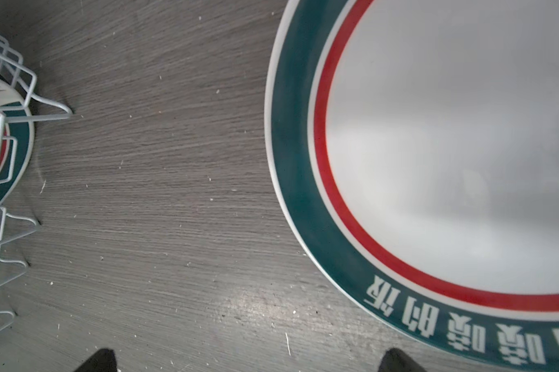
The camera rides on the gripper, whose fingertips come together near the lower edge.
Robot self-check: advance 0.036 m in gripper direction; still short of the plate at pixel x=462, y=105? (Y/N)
Y
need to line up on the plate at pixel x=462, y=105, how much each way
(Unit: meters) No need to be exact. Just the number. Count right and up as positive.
+0.08, +0.07
